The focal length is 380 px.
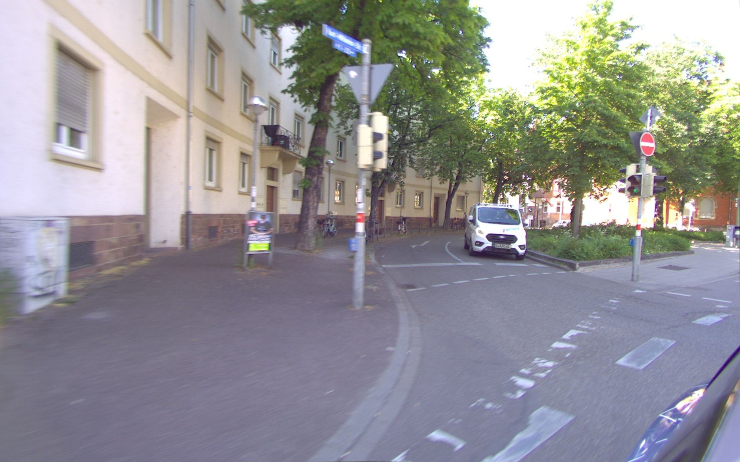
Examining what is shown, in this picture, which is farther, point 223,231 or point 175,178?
point 223,231

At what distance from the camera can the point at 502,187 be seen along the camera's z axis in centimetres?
3901

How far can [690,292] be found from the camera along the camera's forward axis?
8552 mm

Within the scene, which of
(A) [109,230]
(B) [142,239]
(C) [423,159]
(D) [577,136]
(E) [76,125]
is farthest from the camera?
(C) [423,159]

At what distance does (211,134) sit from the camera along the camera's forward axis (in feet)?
41.1

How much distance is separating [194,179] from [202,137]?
140 centimetres

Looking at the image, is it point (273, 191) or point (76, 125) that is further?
point (273, 191)

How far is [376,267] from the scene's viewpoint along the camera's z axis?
33.4 ft

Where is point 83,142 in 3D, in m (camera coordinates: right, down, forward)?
(-4.78, -1.38, 6.50)

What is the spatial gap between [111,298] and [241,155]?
36.5 feet

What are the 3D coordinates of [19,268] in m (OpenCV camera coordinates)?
(-3.90, 0.46, 4.33)

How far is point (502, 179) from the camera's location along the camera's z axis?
126 feet

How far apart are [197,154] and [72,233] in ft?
20.2

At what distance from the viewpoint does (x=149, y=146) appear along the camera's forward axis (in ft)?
32.5

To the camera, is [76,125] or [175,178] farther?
[175,178]

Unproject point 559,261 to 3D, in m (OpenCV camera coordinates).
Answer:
(6.53, 1.13, 12.86)

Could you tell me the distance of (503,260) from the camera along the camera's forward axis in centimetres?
1332

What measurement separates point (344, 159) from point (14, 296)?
24105 mm

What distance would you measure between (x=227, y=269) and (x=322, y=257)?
3.18 metres

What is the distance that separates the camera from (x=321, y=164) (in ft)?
40.1

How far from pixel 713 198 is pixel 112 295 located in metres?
60.7

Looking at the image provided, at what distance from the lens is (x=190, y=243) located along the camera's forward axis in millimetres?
10856

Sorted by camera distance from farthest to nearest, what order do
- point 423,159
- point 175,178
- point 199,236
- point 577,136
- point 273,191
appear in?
point 423,159 > point 273,191 > point 577,136 > point 199,236 > point 175,178
